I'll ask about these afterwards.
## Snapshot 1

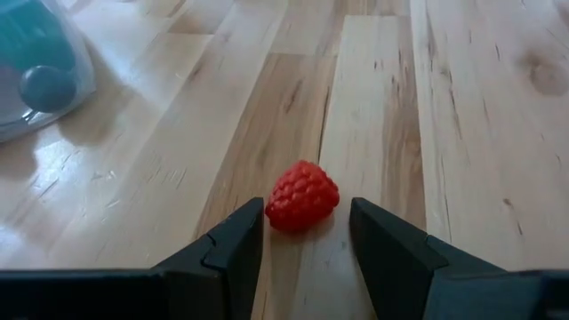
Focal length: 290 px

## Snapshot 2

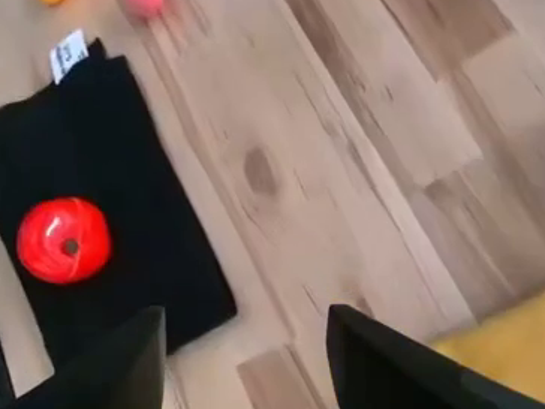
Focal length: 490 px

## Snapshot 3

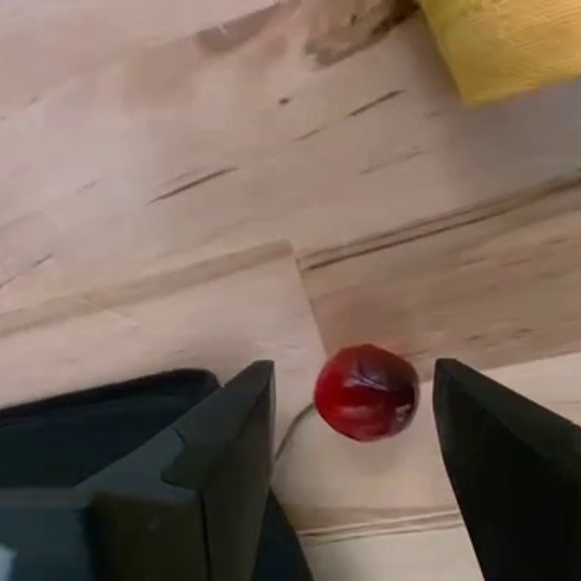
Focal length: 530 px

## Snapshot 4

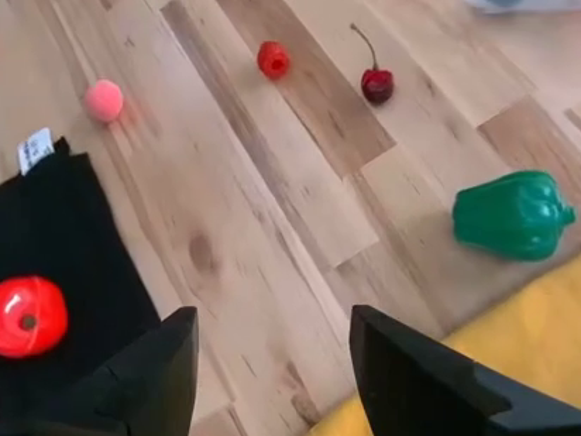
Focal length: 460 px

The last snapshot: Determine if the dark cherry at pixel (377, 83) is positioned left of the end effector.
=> No.
